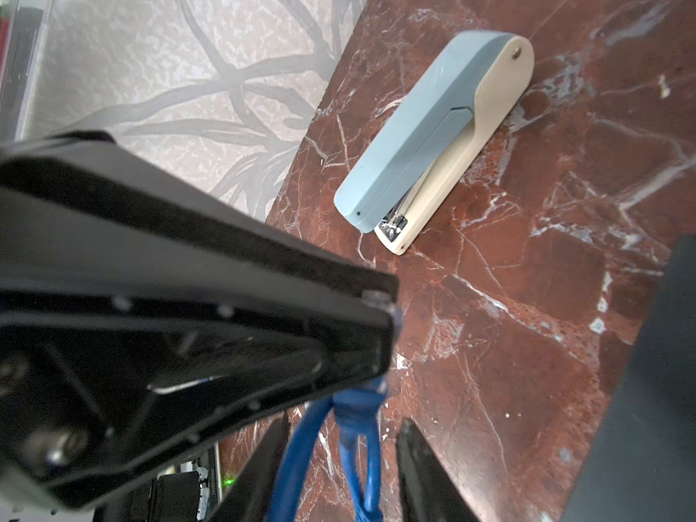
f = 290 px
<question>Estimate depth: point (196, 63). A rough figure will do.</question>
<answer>~43 cm.</answer>
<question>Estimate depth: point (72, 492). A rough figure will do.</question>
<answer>~6 cm.</answer>
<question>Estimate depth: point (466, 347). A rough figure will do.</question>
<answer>~19 cm.</answer>
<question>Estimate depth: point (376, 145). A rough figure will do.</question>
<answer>~21 cm.</answer>
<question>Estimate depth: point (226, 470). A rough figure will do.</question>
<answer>~41 cm.</answer>
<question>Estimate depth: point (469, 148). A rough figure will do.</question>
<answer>~21 cm.</answer>
